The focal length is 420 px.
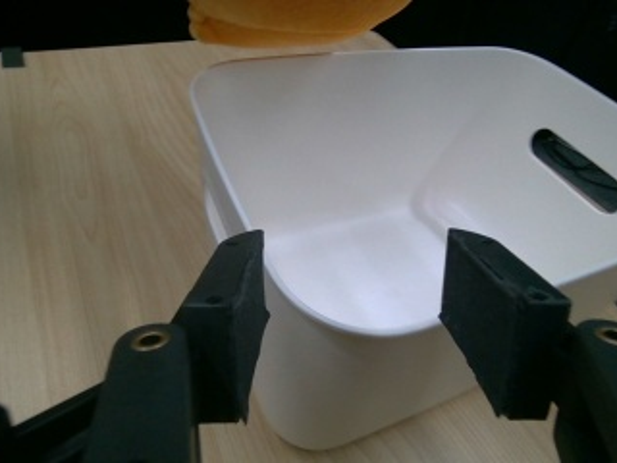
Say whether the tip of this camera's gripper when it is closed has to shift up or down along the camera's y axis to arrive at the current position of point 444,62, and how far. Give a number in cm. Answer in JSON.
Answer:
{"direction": "up", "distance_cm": 13.0}

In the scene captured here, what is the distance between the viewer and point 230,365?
7.2 centimetres

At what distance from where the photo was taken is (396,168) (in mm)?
354

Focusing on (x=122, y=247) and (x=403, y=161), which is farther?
(x=403, y=161)

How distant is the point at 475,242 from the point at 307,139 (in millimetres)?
227

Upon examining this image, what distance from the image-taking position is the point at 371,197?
363 millimetres

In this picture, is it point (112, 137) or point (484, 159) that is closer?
point (484, 159)

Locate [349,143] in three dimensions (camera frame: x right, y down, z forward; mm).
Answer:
(32, -67, 321)

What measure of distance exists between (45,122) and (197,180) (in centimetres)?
16.8

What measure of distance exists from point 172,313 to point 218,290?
0.228 meters

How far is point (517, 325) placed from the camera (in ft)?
0.230

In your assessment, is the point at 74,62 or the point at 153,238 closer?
the point at 153,238

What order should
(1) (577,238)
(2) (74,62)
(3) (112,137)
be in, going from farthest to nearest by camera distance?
(2) (74,62) > (3) (112,137) > (1) (577,238)

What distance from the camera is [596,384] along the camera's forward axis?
5.8 cm

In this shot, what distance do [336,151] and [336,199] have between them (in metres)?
0.045

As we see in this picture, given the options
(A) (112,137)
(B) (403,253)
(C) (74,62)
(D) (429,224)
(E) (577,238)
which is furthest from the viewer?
(C) (74,62)

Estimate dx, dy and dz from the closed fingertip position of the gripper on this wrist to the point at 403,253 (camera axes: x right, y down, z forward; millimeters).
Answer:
(68, 12, 234)

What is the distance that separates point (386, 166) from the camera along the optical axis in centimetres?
34.8

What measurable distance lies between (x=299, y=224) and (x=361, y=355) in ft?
0.723

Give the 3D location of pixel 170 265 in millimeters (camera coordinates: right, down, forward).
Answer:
(-102, 25, 314)

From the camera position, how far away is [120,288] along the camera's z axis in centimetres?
29.5

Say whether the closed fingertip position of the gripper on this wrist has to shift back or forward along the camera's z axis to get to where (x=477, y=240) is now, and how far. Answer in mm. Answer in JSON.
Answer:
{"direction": "back", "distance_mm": 20}

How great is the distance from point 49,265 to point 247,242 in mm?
268

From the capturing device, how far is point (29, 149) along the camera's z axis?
1.247 feet

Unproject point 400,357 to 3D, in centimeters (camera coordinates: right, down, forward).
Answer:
(3.1, 4.2, 14.0)

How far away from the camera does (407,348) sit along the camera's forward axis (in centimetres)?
13.1

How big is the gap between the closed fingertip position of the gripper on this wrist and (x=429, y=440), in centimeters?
19.3
